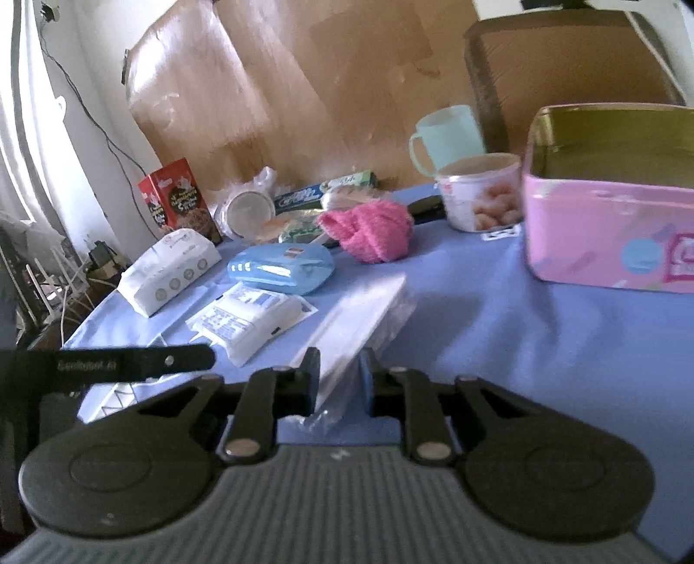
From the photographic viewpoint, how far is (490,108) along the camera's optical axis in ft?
1.232

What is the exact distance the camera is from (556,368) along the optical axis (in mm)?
128

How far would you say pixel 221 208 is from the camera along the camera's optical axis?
50.6 cm

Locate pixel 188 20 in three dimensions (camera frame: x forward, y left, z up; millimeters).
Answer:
(441, 301, 520)

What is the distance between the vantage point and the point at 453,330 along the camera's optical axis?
0.181 metres

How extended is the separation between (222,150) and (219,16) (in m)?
0.294

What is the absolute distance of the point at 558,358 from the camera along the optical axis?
13.2cm

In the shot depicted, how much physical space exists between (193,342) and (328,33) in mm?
485

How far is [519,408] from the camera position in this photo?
0.218 ft

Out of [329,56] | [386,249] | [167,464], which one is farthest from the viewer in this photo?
[329,56]

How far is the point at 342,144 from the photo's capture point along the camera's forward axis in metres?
0.524

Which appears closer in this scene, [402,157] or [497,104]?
[497,104]

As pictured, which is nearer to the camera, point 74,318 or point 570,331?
point 570,331

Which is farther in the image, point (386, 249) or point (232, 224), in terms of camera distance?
point (232, 224)

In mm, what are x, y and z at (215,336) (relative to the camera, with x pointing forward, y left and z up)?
(254, 102, -49)

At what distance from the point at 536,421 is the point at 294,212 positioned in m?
0.418

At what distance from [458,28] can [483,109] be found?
0.132m

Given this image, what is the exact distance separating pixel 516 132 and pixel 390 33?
238mm

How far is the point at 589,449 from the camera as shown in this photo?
0.044 metres

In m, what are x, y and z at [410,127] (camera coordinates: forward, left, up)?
(0.466, -0.116, 0.240)

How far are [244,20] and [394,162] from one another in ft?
1.263

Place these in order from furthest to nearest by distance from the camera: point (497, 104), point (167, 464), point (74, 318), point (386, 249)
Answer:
1. point (74, 318)
2. point (497, 104)
3. point (386, 249)
4. point (167, 464)

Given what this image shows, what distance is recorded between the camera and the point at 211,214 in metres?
0.601
